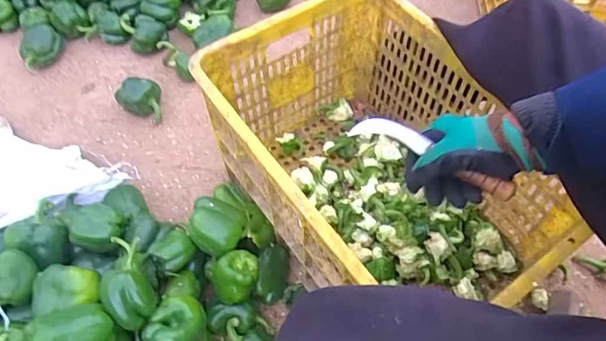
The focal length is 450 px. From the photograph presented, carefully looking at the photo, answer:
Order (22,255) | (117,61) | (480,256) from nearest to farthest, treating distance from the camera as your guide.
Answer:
(22,255)
(480,256)
(117,61)

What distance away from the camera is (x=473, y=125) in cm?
43.8

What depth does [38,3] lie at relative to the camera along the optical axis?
1039 mm

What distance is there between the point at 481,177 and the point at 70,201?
25.66 inches

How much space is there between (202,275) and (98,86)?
534mm

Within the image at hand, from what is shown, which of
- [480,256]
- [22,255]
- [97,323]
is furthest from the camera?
[480,256]

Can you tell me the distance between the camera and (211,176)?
2.802 feet

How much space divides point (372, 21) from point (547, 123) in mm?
437

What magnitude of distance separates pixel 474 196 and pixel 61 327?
475mm

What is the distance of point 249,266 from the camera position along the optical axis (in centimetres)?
62.3

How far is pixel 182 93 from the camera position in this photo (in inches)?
37.91

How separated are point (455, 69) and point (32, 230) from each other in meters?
0.66

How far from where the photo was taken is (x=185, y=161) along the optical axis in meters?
0.87

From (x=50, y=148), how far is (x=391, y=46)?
2.171ft

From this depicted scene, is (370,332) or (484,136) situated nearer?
(370,332)

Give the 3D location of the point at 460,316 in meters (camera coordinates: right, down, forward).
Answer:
(0.126, 0.117, 0.355)

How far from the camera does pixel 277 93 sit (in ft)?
2.56

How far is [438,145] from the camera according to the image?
1.481 ft

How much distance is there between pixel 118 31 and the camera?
3.335 ft

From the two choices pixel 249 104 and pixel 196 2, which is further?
pixel 196 2

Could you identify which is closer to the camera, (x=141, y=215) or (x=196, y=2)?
(x=141, y=215)

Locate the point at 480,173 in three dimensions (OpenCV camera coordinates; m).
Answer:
(0.182, 0.003, 0.456)

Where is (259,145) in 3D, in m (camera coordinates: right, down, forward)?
(-0.052, -0.029, 0.533)
